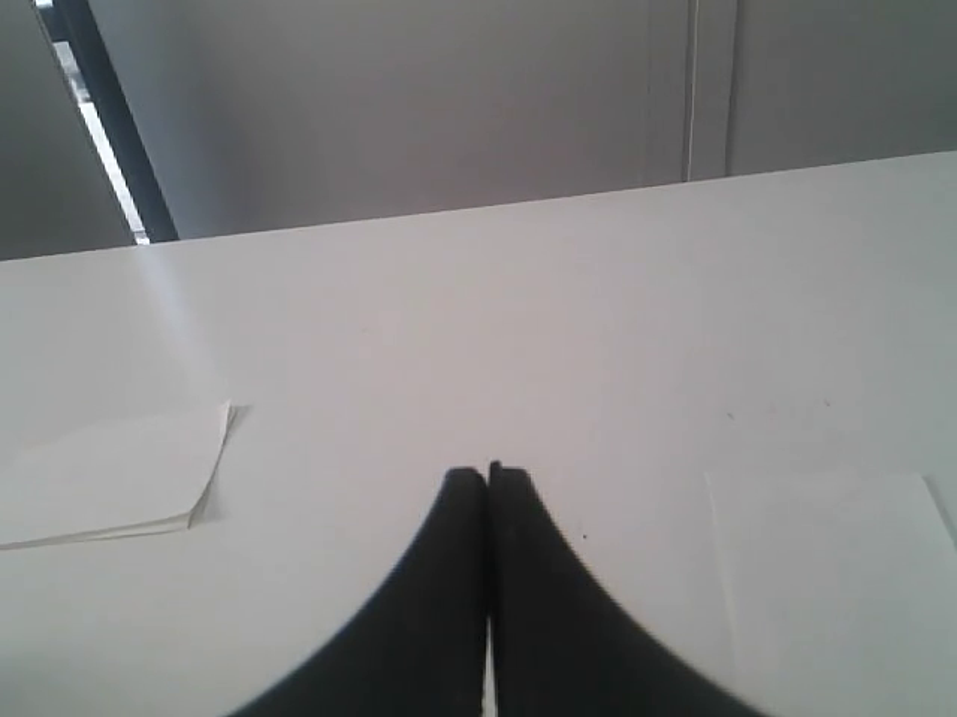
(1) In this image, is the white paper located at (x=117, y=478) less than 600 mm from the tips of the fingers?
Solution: yes
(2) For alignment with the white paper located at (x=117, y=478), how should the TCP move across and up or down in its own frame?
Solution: 219 mm left, 174 mm down
